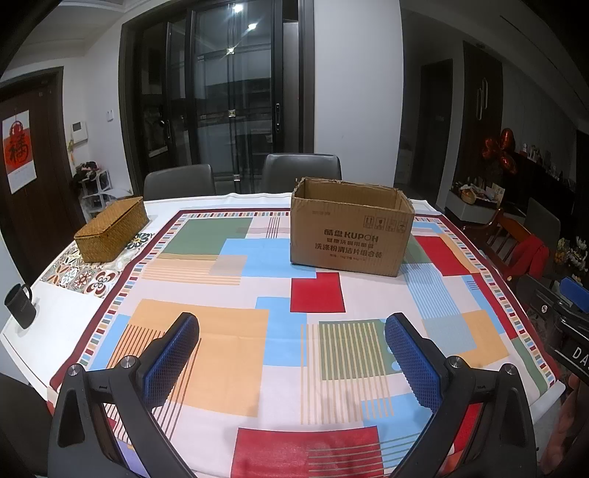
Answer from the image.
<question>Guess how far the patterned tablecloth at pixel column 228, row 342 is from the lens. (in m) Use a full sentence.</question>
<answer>The depth of the patterned tablecloth at pixel column 228, row 342 is 0.327 metres.</answer>
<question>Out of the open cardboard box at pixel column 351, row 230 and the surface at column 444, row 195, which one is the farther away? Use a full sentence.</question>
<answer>Ranking the open cardboard box at pixel column 351, row 230 and the surface at column 444, row 195 by depth, the farther comes out as the surface at column 444, row 195.</answer>
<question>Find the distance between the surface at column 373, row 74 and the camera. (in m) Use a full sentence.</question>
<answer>The range from the camera to the surface at column 373, row 74 is 1.062 metres.</answer>
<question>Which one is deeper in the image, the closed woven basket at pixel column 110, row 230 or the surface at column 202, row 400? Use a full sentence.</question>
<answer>Measured from the camera, the farther of the surface at column 202, row 400 and the closed woven basket at pixel column 110, row 230 is the closed woven basket at pixel column 110, row 230.</answer>
